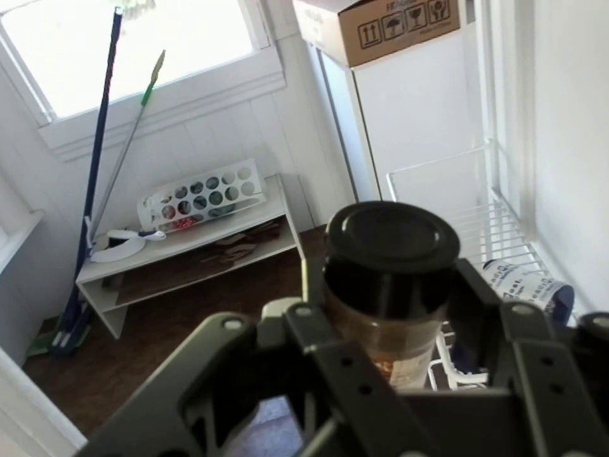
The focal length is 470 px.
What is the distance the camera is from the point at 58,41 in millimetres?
1421

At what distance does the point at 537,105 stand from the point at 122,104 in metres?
1.398

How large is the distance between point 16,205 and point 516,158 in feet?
5.433

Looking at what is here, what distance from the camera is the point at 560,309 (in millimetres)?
302

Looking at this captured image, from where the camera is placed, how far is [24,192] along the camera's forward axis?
1.625 meters

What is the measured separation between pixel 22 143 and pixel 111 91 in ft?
1.160

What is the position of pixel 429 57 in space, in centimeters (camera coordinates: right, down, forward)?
(27.0, -36.9, 100.7)

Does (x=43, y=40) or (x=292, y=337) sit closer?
(x=292, y=337)

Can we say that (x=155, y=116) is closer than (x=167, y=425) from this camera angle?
No

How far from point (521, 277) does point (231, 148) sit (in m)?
1.418

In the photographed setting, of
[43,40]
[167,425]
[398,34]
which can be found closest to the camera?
[167,425]

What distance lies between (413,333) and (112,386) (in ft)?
5.099

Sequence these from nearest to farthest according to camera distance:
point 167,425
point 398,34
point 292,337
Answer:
point 167,425 < point 292,337 < point 398,34

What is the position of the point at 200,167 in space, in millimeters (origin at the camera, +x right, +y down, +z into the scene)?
(-369, -218, 1656)

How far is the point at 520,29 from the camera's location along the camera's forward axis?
380 millimetres

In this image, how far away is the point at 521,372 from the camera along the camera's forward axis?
9.3 centimetres

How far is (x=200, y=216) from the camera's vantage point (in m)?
1.550

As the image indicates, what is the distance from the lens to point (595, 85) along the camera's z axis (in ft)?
1.005

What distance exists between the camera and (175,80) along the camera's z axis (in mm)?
1497

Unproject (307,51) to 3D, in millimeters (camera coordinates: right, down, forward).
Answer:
(11, -569, 1497)

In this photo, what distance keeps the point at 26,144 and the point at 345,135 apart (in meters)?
1.074

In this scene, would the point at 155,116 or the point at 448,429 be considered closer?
the point at 448,429

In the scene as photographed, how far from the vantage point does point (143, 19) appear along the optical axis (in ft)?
4.650
